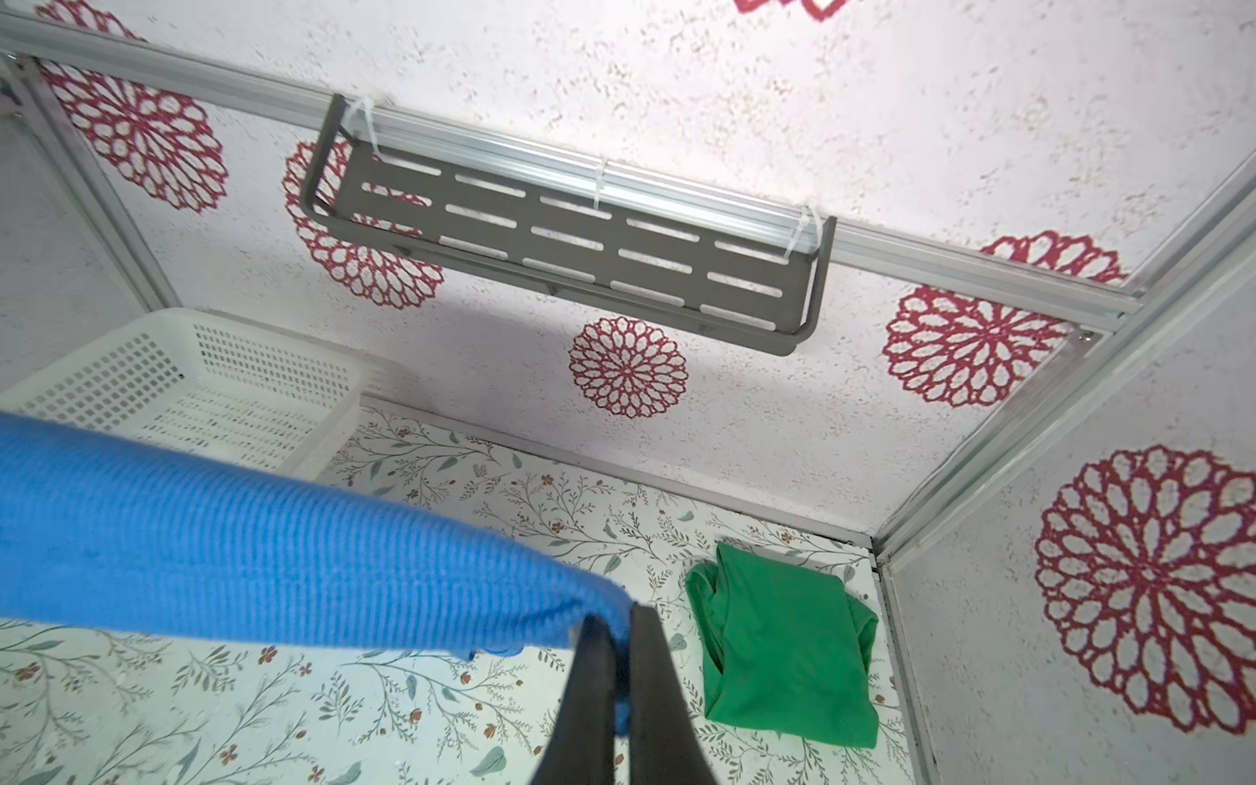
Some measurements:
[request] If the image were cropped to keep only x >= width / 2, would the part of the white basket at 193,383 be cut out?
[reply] Yes.
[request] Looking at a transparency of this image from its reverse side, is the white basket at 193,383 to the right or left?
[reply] Right.
